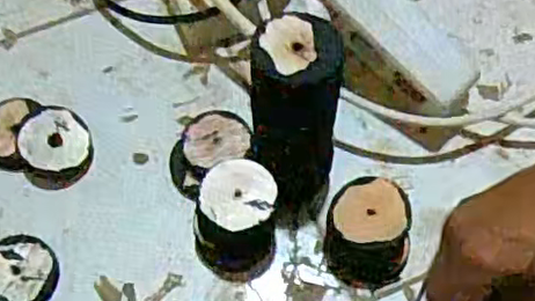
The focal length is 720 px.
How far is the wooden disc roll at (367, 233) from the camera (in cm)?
47.7
